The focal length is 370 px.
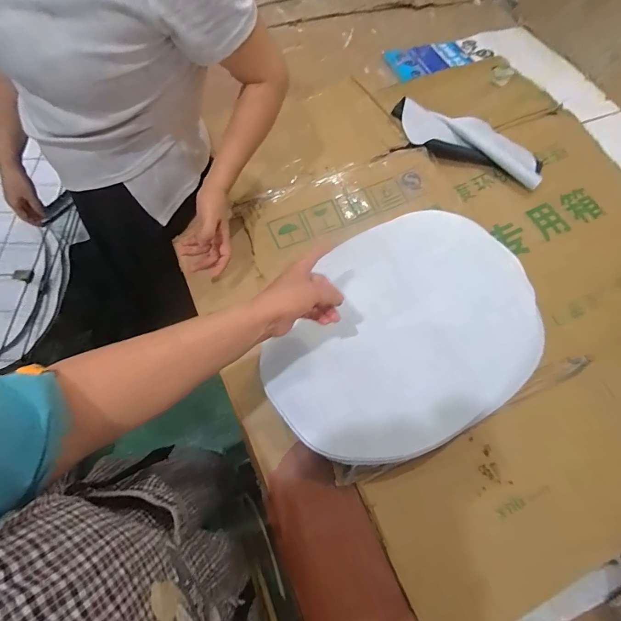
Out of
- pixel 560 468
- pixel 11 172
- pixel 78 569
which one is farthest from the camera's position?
pixel 11 172

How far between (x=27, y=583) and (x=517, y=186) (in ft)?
3.149

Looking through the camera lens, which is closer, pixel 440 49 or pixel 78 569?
pixel 78 569

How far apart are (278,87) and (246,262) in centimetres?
29.9

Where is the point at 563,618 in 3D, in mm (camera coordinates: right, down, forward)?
(344, 418, 496)

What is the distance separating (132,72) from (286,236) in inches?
13.80

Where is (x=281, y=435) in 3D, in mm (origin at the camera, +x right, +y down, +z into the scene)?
(-47, 202, 591)

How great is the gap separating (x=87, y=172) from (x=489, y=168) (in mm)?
806

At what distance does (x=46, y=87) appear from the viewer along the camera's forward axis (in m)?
0.500

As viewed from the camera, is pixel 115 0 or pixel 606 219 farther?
pixel 606 219

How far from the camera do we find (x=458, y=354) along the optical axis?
57.8cm

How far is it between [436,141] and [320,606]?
2.873ft

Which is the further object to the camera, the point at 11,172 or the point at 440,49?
the point at 440,49

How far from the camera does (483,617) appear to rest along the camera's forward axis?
46.5 centimetres

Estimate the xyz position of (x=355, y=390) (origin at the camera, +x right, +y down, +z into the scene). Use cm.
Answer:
(7.3, 12.9, 59.3)

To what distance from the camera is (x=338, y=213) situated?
0.760m

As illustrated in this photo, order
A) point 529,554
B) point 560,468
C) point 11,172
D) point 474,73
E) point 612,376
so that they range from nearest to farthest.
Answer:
1. point 529,554
2. point 560,468
3. point 612,376
4. point 11,172
5. point 474,73

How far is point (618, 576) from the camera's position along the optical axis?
1.691ft

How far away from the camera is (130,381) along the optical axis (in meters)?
0.359

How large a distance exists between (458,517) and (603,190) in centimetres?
75.9

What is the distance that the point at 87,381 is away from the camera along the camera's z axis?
1.110 ft

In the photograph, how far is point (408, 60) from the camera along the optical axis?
100.2 centimetres

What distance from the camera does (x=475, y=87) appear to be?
952mm
